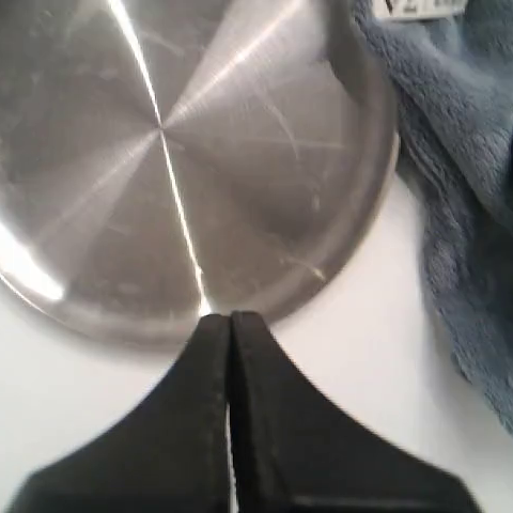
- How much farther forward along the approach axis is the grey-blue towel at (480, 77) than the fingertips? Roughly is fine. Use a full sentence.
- Projected onto the approach axis, the distance from the fingertips to the grey-blue towel at (480, 77) comes to 14 cm.
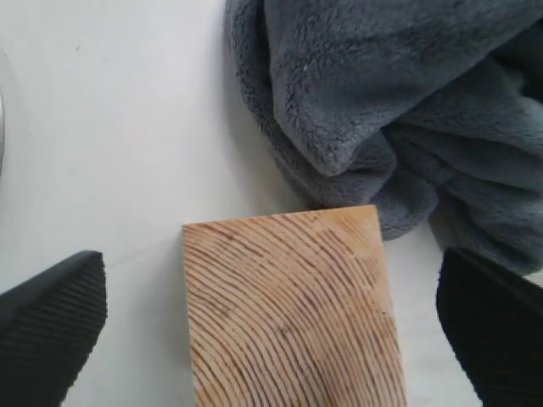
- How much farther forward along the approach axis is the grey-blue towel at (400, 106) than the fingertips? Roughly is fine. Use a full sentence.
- Projected onto the approach axis, the distance from the fingertips to the grey-blue towel at (400, 106) comes to 8 cm.
